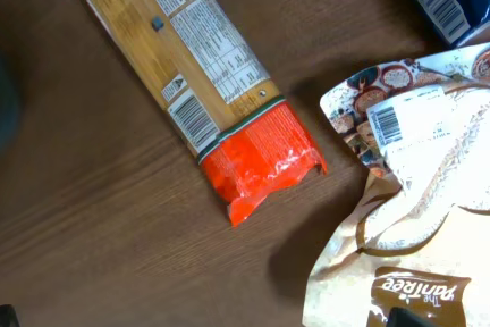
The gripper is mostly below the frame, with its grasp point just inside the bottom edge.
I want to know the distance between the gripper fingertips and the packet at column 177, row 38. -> I estimate 0.243m.
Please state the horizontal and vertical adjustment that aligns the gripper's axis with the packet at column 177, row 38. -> You'd move 0.022m to the left and 0.060m up.
